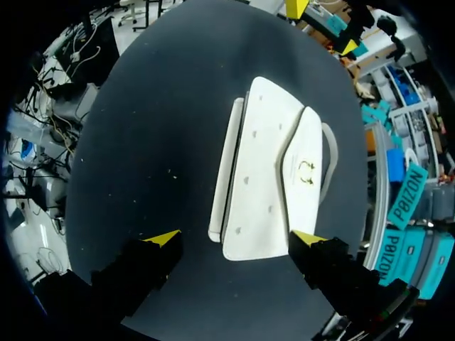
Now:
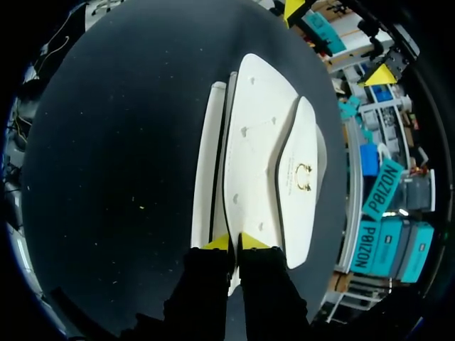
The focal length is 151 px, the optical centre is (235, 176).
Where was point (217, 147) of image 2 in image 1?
[235, 142]
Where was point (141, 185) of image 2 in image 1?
[178, 165]
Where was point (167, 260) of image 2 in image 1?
[188, 223]
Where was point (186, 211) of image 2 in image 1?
[208, 187]
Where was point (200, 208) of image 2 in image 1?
[219, 186]
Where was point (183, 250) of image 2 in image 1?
[202, 217]
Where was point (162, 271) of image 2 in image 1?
[183, 232]
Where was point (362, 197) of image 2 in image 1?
[388, 205]
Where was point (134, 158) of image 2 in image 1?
[174, 146]
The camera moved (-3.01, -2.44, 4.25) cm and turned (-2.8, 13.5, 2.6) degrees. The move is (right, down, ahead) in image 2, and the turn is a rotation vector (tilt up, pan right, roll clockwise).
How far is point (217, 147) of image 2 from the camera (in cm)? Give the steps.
Same point in image 1: (235, 142)
Lens distortion: small
Corrected for the turn = (235, 142) rotated by (2.8, -13.5, -2.6) degrees = (197, 134)
Shift in x = 197 - 217 = -20 px
Pixels from centre = 197 - 235 = -38 px
Depth = (focal length * move right - pixels from centre * move ahead) / shift = (151 * (-3.01) - (-38) * 4.25) / (-20) = (-454.51 - (-161.5)) / (-20) = -293.01 / (-20) = 14.7 cm
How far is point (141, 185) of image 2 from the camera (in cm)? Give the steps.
Same point in image 1: (178, 165)
Lens distortion: too large to triangulate
Depth by eye ~ 10.7 cm
